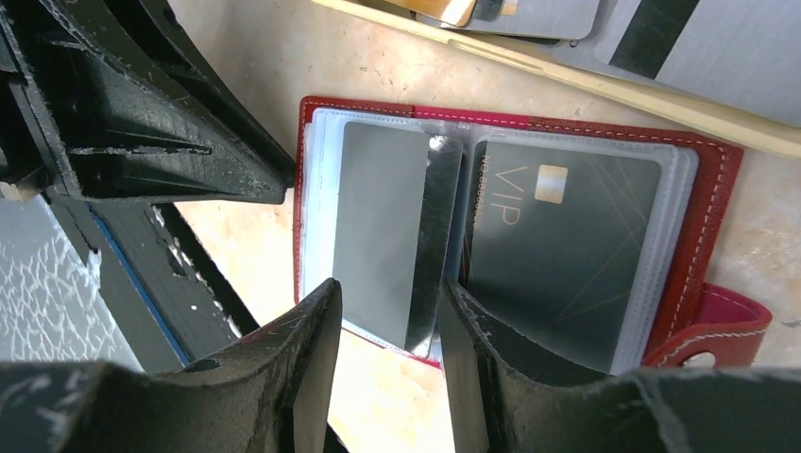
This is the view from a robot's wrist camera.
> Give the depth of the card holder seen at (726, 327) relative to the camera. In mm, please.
97 mm or so.
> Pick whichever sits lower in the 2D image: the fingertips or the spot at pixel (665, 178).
The fingertips are lower in the 2D image.
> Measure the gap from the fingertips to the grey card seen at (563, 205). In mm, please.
Around 65 mm, I'd say.
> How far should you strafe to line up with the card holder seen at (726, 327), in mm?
Maybe 82 mm right.
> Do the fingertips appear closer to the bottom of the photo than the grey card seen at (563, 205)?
Yes.
